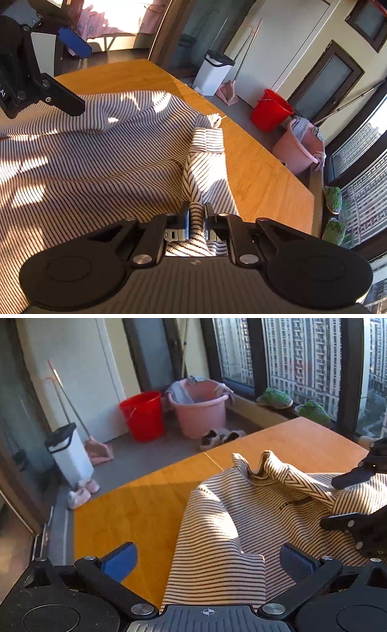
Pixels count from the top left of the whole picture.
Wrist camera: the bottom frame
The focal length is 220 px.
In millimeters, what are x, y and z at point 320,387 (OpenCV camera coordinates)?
(637, -462, 943)

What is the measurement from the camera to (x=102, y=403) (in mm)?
1678

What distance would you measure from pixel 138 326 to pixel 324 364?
143.5 cm

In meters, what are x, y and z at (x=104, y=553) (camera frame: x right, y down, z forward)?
(-0.115, 0.098, 0.259)

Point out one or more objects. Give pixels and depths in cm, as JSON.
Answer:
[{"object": "pink tub", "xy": [199, 405], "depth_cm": 136.5}, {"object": "red bucket", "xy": [142, 414], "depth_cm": 154.2}, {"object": "wooden table", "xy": [136, 508], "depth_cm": 31.5}, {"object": "white bin", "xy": [68, 453], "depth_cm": 122.0}]

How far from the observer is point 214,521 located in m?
0.209

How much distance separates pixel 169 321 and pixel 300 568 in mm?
1991

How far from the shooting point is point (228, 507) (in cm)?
25.4

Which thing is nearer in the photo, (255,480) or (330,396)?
(255,480)

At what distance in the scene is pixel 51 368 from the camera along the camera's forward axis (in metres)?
1.169

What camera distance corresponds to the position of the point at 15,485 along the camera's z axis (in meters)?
0.866

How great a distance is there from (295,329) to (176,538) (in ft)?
3.954

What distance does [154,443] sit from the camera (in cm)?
165.0

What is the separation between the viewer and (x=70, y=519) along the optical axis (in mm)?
1125

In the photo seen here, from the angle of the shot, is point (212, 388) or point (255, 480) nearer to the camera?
point (255, 480)

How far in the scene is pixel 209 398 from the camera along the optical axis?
5.418ft

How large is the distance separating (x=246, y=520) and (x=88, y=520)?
0.769 ft

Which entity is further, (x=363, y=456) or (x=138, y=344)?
(x=138, y=344)
